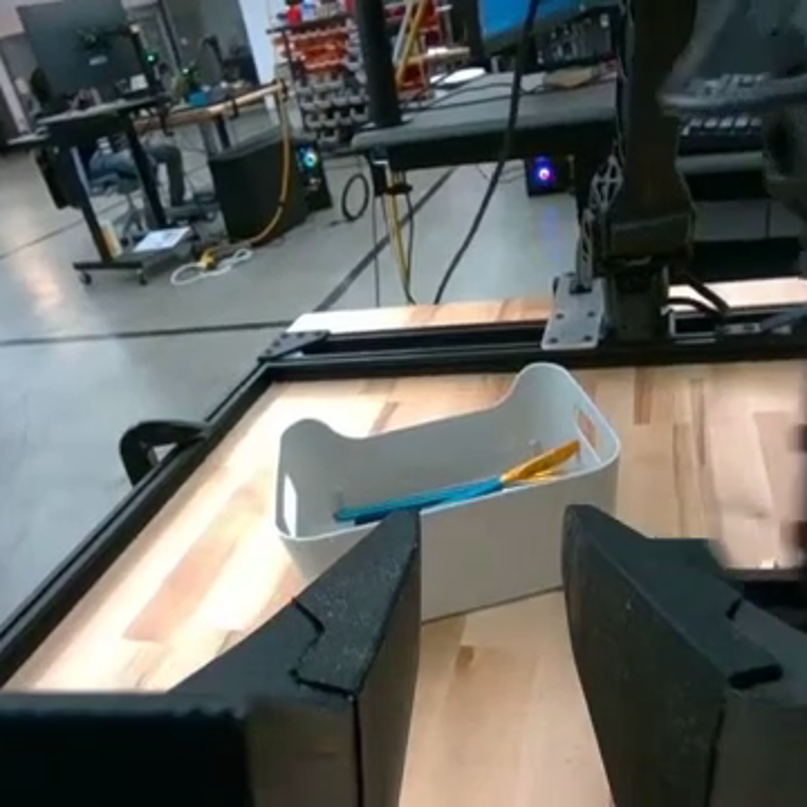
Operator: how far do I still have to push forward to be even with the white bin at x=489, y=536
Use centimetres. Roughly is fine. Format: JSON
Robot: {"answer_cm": 25}
